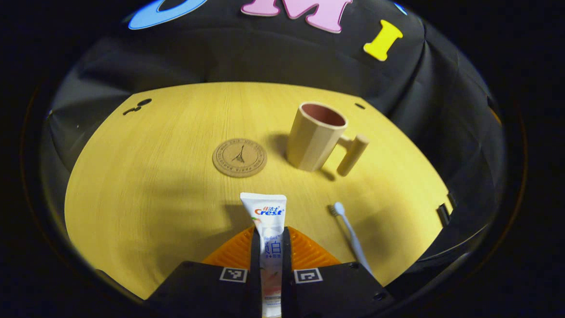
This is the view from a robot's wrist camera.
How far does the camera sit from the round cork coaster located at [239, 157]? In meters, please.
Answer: 0.253 m, roughly.
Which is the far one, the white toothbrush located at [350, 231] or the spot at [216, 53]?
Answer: The spot at [216, 53], by depth.
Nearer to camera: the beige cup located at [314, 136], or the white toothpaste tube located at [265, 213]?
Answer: Closer: the white toothpaste tube
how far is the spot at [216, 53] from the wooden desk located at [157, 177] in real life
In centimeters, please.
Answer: Close to 46.5 cm.
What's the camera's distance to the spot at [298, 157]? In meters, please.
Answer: It's about 0.251 m away.
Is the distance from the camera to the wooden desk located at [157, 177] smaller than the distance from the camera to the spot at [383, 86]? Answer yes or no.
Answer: yes
